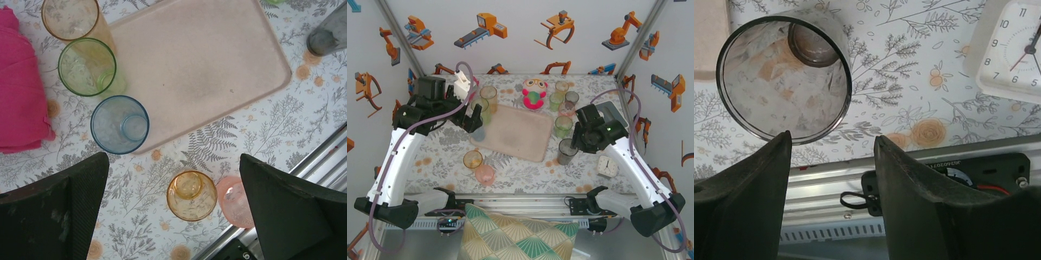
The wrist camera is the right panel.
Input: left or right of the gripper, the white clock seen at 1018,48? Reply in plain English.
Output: My answer: right.
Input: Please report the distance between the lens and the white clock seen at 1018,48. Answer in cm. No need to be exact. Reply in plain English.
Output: 25 cm or so.
